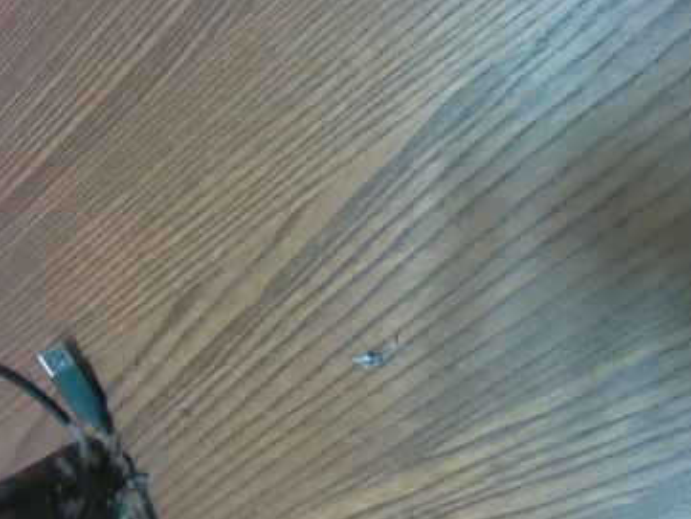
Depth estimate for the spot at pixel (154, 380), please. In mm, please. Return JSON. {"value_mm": 327}
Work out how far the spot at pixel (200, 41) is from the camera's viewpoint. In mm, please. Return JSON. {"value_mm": 278}
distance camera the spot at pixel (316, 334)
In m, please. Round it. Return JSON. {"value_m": 0.28}
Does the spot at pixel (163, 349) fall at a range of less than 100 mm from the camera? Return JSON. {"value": false}
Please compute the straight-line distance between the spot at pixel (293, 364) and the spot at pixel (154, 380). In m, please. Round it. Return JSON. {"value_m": 0.08}
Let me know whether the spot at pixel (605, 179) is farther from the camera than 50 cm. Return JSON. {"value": false}
